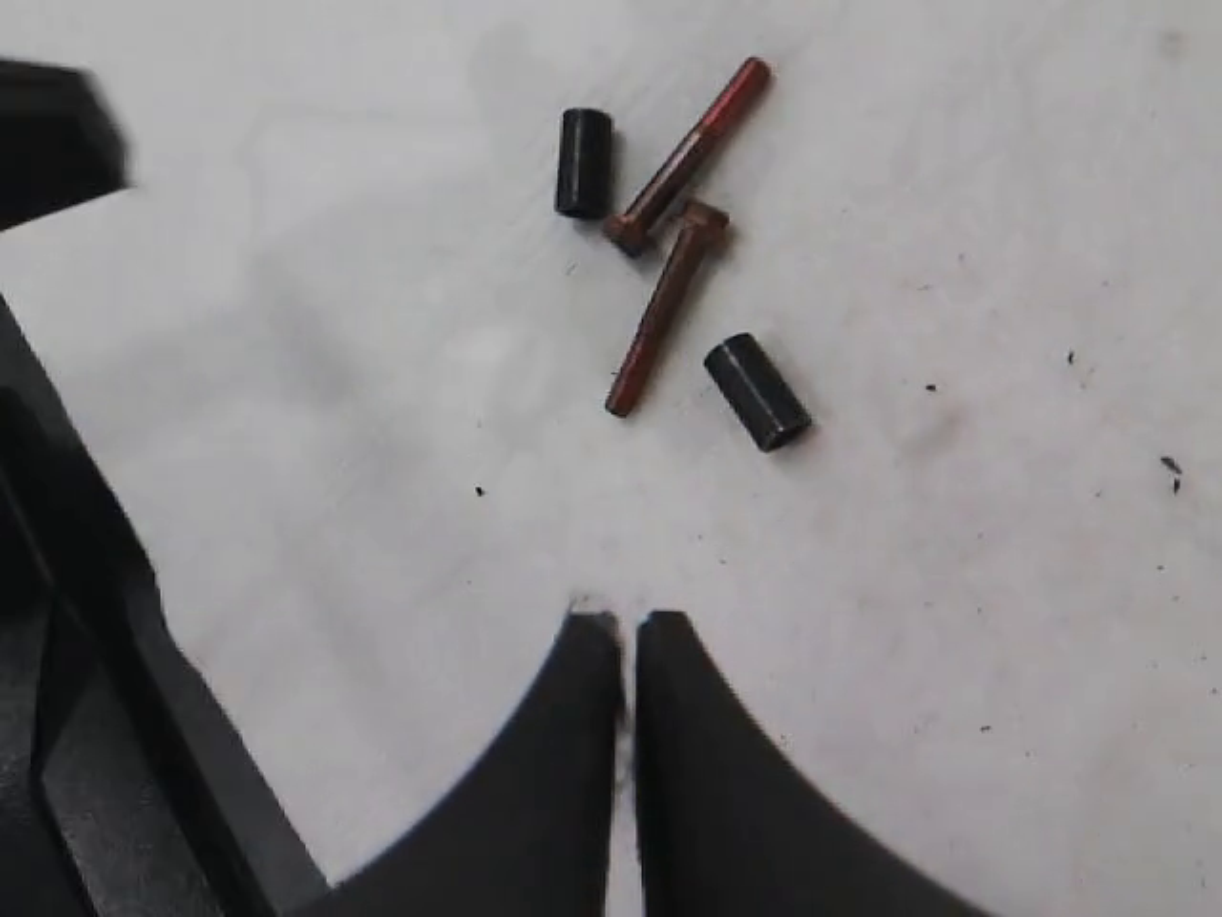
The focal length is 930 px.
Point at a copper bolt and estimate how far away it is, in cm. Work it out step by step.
Pixel: (631, 228)
Endpoints: (617, 243), (768, 71)
Span in the image = √((768 - 617)² + (243 - 71)²) = 229 px
Real span ≈ 7.7 cm
Distance from the camera = focal length · real span / span in the image = 930 · 7.7 / 229 = 31.3 cm
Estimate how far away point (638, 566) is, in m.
0.321
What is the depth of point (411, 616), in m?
0.358
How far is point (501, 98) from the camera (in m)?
0.371
